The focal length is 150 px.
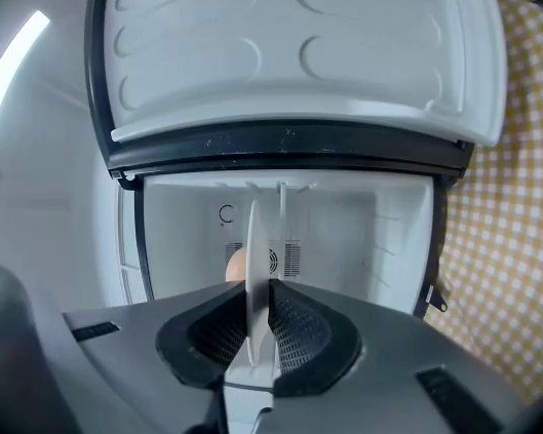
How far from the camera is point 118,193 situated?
98.6cm

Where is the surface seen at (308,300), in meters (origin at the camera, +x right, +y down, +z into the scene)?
(0.021, 0.047, 0.083)

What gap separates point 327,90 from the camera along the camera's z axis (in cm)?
9.3

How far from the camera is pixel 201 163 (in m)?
0.133

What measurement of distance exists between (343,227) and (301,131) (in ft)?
1.048

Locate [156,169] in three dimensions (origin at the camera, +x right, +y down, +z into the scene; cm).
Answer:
(-12.2, -4.9, 13.6)

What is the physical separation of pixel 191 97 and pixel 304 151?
10.5 cm

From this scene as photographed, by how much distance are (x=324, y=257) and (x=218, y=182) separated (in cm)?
31.9

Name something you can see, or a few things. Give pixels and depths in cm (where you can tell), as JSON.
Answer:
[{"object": "plate", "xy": [257, 271]}, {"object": "egg", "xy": [237, 264], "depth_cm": 13.7}]

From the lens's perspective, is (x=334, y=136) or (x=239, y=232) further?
(x=239, y=232)

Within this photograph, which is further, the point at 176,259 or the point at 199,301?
the point at 176,259

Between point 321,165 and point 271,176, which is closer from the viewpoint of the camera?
point 321,165

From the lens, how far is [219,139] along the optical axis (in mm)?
114

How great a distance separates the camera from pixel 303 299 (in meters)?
0.084

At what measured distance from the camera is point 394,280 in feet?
0.767

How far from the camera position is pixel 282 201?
0.701 ft

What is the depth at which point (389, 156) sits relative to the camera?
116 millimetres

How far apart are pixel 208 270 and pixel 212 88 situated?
0.379m
